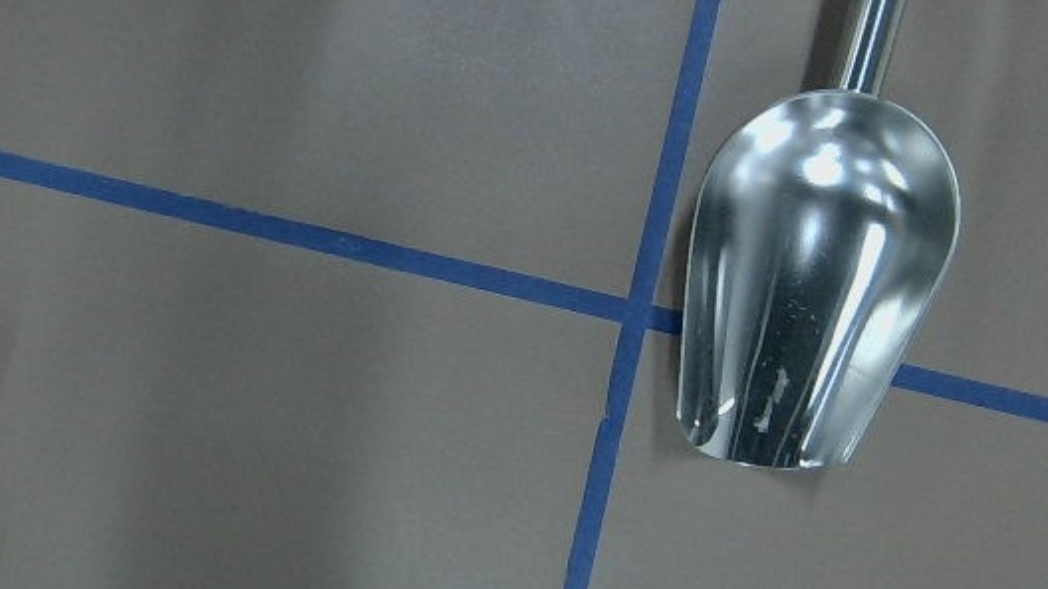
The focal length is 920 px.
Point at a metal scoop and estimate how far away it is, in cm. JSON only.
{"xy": [828, 199], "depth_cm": 33.6}
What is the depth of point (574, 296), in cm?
37.1
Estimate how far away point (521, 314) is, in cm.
37.0
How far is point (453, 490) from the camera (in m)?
0.365
